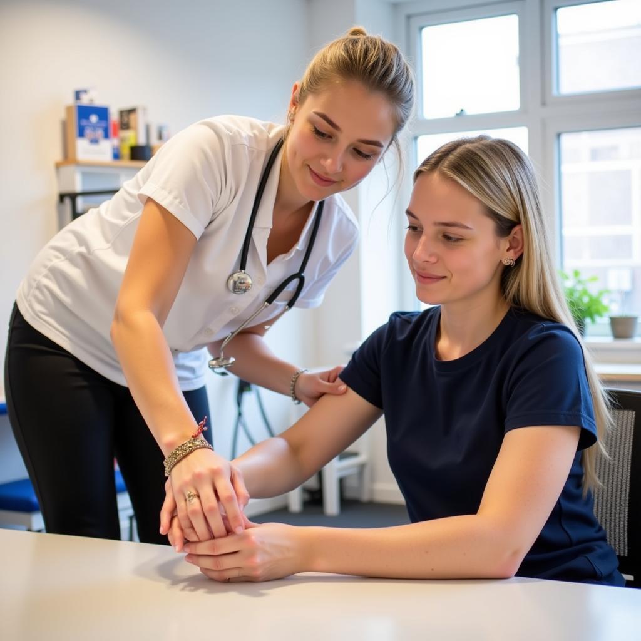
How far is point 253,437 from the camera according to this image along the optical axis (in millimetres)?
4617

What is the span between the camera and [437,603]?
101cm

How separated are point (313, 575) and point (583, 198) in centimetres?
391

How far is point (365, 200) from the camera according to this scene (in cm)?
468

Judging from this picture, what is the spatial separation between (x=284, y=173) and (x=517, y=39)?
3504 millimetres

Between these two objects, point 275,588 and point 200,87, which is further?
point 200,87

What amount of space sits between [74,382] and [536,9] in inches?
149

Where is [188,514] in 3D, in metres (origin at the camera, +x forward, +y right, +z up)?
(1.16, -0.18, -0.26)

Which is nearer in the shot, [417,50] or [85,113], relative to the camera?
[85,113]

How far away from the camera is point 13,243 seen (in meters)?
3.43

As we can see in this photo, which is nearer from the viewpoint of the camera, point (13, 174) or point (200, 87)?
point (13, 174)

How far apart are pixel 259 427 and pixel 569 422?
3.50 m

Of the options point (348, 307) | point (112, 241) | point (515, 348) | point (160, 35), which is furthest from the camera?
point (348, 307)

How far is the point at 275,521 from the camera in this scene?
4488mm

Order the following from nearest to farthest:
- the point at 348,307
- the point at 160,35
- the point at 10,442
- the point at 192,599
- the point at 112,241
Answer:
the point at 192,599, the point at 112,241, the point at 10,442, the point at 160,35, the point at 348,307

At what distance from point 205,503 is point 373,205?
376 cm

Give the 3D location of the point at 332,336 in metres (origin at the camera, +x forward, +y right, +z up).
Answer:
(4.90, 0.07, -0.09)

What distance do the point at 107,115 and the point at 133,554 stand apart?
272cm

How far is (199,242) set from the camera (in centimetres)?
158

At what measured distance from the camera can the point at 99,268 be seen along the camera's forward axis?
5.49ft

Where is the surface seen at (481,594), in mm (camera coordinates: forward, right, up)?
(1044, 195, -331)

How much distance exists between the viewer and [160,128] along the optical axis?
3.91 metres

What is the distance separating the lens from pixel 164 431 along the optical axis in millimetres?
1226
